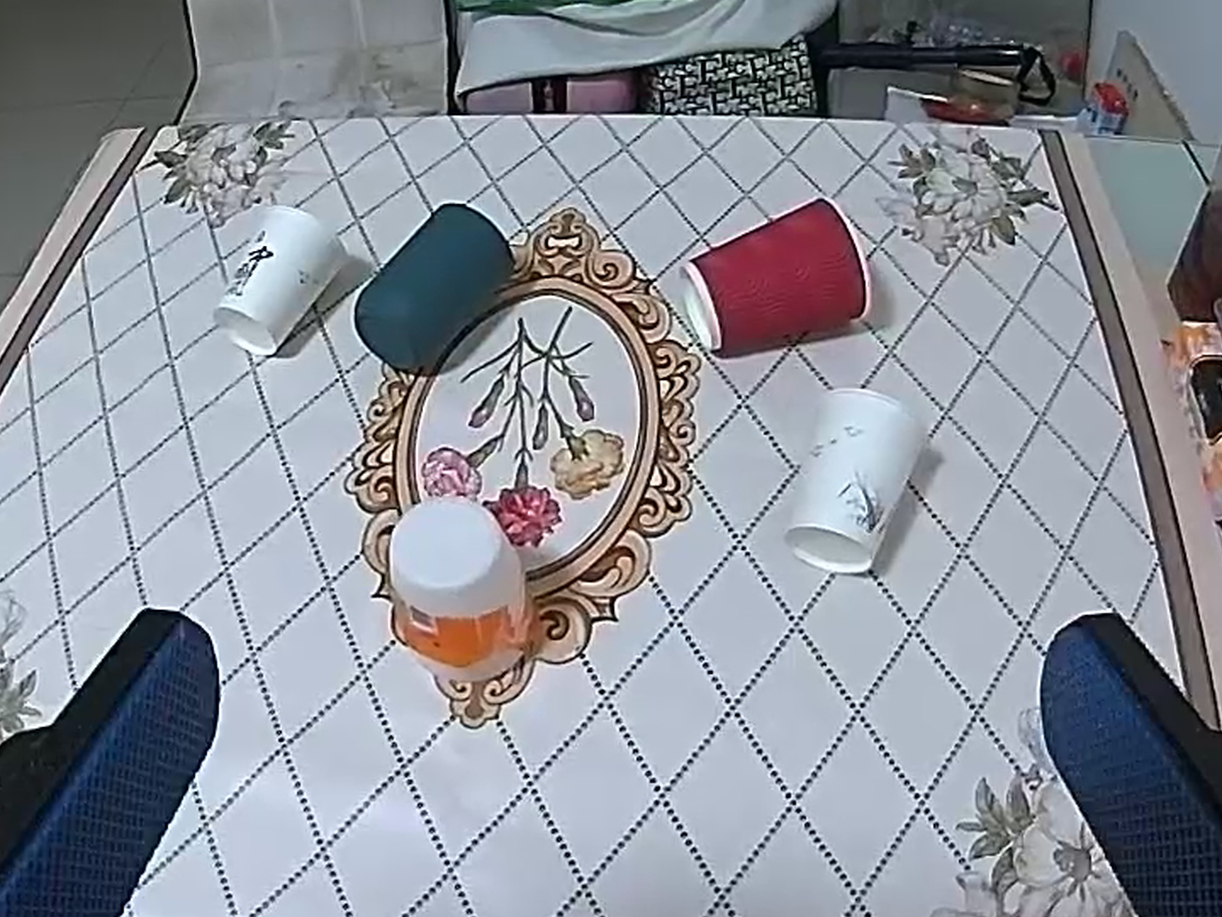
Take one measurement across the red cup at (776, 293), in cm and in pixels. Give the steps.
True size ≈ 7.7 cm
Opposite edges: (748, 233), (797, 338)
Size in pixels = √((797 - 748)² + (338 - 233)²) = 116 px
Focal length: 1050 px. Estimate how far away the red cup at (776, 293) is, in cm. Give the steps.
Distance from the camera = focal length · true size / size in pixels = 1050 · 7.7 / 116 = 69.7 cm
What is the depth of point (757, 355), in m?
0.716
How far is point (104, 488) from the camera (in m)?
0.641
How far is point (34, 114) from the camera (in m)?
2.279
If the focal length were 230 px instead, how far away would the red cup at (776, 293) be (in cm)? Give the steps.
Distance from the camera = focal length · true size / size in pixels = 230 · 7.7 / 116 = 15.3 cm
